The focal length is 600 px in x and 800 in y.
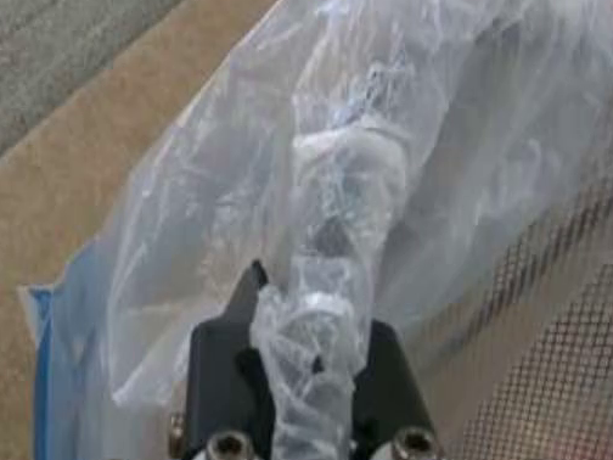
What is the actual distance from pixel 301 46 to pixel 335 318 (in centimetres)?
6.0

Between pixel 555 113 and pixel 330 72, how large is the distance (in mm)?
73

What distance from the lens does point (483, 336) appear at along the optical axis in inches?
8.53

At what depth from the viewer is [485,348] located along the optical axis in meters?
0.220

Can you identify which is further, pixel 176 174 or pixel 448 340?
pixel 448 340

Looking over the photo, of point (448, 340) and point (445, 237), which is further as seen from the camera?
point (448, 340)

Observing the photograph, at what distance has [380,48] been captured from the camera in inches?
5.39

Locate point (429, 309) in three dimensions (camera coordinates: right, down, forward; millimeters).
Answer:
(35, 18, 174)

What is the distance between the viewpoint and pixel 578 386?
0.229 meters

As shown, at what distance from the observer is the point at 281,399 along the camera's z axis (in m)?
0.101

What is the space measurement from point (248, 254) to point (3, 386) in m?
0.324

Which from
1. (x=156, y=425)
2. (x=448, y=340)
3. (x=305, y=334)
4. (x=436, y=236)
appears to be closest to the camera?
(x=305, y=334)

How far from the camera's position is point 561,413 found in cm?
23.2

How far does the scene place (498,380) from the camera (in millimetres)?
228

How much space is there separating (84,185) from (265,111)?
0.406m

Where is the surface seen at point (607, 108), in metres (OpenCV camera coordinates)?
(0.086, -0.026, 0.186)

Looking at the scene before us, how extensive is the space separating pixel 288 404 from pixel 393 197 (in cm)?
4.2

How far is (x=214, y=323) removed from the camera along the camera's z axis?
0.386 feet

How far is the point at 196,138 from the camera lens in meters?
0.151

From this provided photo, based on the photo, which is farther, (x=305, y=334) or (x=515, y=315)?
(x=515, y=315)

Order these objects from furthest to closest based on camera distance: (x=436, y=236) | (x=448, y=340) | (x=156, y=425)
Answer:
(x=448, y=340) → (x=436, y=236) → (x=156, y=425)

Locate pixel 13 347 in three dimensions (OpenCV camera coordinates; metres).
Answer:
(-0.215, 0.064, 0.404)

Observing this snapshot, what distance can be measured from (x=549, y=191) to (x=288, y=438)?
0.118 metres
